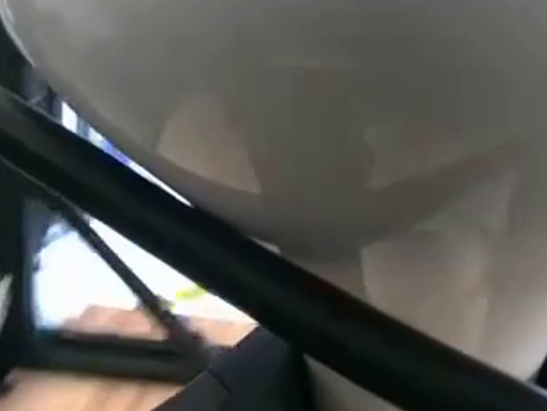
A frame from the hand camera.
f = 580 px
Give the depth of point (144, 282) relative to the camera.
I'd estimate 64.0cm.
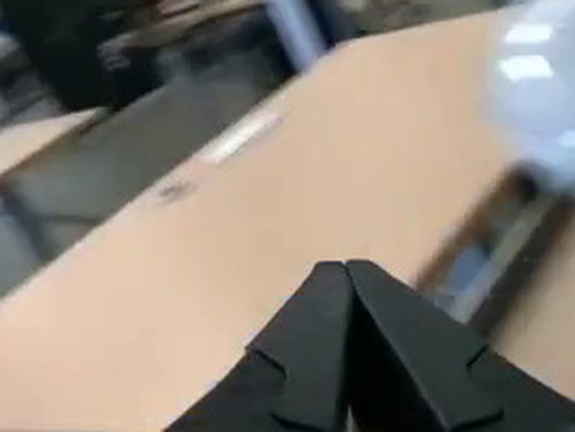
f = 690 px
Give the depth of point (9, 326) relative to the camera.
I'd estimate 101.3cm.
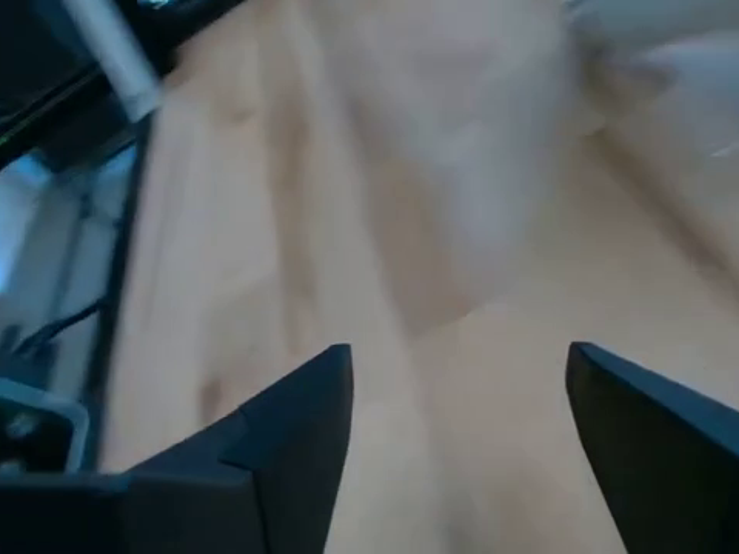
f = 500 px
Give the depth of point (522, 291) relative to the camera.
I'd estimate 16.1cm.
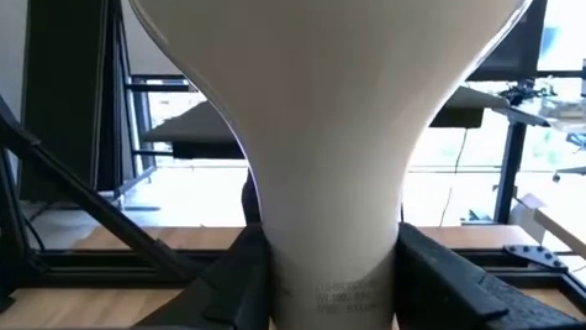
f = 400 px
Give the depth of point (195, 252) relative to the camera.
I'd estimate 56.9cm.
